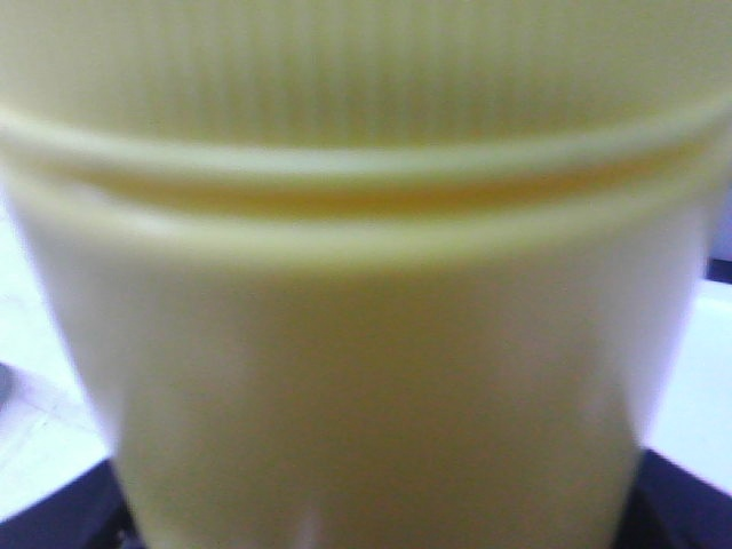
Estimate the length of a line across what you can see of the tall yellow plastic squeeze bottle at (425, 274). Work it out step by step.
Actual size ≈ 20.1 cm
Edge pixels: (40, 274), (698, 274)
Size in the image = 698 - 40 = 658 px
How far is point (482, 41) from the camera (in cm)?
15.8
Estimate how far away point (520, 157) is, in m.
0.155
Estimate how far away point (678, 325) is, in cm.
23.5
